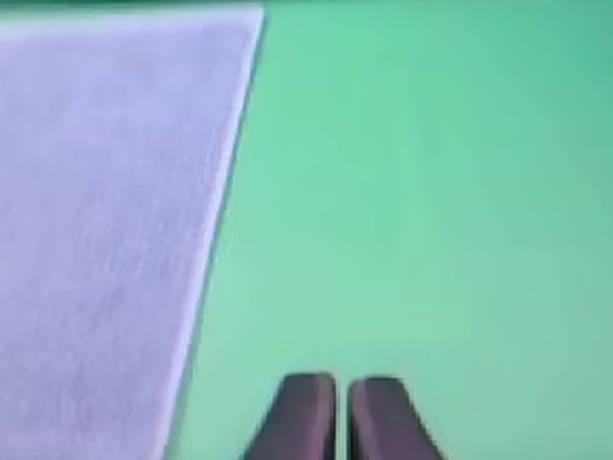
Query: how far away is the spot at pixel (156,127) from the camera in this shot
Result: 0.629m
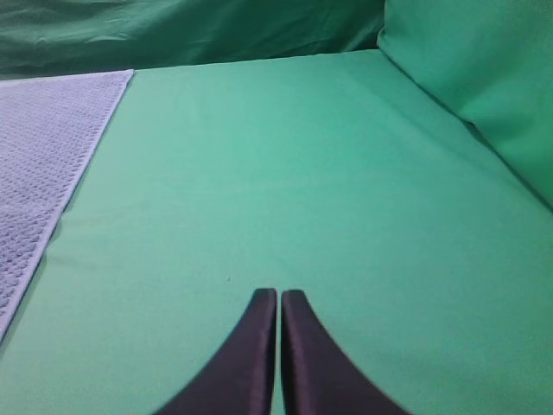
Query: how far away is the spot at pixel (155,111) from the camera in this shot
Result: 0.543m
